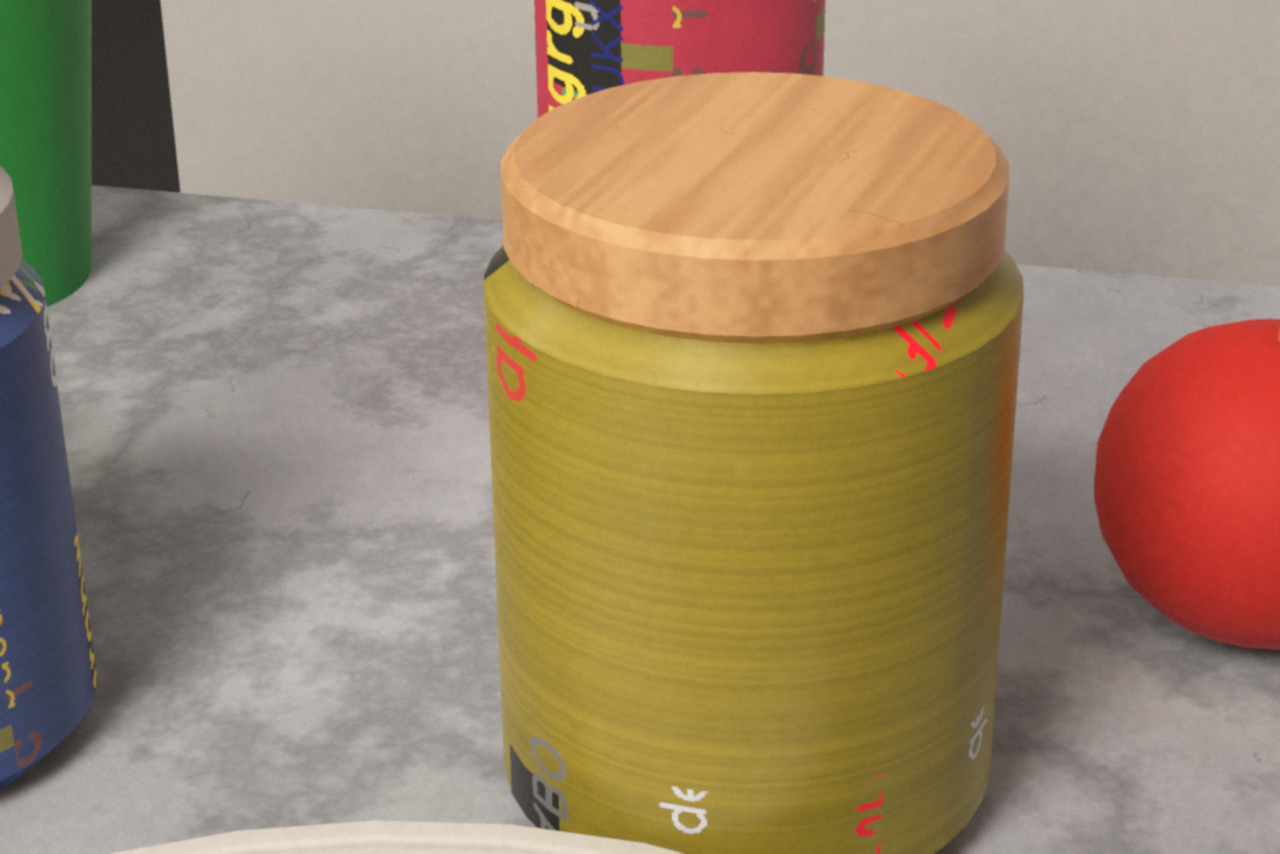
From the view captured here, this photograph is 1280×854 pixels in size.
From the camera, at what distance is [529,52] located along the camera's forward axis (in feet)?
3.066

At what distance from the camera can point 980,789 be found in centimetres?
37.0

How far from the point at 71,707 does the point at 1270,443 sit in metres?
0.205

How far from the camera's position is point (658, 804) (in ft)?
1.134

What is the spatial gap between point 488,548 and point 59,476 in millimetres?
102

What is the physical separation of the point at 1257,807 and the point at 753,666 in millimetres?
101

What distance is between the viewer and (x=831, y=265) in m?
0.308

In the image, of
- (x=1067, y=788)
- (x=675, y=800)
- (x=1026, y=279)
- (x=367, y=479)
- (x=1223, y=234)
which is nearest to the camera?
(x=675, y=800)

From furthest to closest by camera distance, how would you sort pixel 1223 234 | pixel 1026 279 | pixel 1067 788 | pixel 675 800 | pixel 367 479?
1. pixel 1223 234
2. pixel 1026 279
3. pixel 367 479
4. pixel 1067 788
5. pixel 675 800

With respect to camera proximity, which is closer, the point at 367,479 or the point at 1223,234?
the point at 367,479

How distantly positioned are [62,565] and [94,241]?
0.765 feet

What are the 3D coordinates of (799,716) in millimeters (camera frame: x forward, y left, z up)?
(336, -23, -42)

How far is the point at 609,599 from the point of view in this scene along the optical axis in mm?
334

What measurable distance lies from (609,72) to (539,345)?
0.196 metres

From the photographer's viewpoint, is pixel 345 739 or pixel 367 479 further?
pixel 367 479

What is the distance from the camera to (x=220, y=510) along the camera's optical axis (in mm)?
472

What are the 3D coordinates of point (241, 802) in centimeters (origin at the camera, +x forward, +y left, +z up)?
(38.4, 6.5, -6.2)

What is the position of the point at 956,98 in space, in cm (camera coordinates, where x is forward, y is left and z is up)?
(90.0, -12.2, 12.6)

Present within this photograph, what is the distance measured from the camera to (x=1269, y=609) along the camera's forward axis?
39.8 cm

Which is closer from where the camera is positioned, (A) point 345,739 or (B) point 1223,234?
(A) point 345,739

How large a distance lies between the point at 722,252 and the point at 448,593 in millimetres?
153

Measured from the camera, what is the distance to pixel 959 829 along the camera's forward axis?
0.365 m

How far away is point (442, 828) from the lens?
35.1cm
